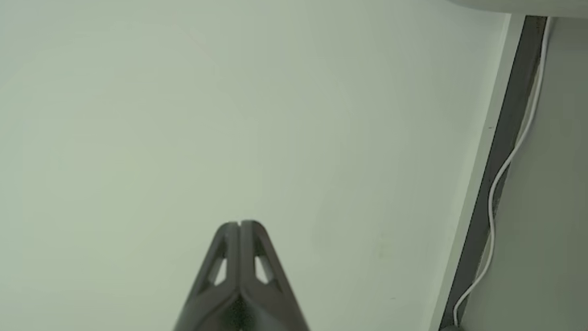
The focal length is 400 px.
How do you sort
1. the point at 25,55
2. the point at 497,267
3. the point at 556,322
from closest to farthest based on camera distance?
the point at 25,55 → the point at 556,322 → the point at 497,267

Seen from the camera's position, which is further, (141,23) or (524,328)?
(524,328)

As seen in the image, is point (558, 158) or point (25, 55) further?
point (558, 158)

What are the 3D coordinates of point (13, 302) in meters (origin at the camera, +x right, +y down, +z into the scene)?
(-0.498, 0.243, 0.622)

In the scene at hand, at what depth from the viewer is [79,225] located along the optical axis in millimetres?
588

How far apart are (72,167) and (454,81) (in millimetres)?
566

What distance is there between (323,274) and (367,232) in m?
0.108

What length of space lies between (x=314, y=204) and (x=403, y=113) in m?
0.189

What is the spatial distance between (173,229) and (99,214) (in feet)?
0.392

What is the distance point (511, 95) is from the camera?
0.626m

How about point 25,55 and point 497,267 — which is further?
point 497,267

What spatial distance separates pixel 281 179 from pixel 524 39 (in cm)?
37.6

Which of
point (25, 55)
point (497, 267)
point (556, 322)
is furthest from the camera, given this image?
point (497, 267)

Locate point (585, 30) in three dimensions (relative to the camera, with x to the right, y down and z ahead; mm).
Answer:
(348, -161, 545)

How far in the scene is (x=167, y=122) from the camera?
554 millimetres

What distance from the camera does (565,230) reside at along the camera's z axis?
0.575 m

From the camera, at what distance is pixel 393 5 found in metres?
0.556

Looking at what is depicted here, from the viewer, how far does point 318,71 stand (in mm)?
571

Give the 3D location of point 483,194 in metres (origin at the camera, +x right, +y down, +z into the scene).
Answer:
(0.301, 0.049, 0.692)

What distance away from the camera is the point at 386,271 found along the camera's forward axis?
0.737m

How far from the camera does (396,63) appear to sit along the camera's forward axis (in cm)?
58.8

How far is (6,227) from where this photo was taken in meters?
0.565
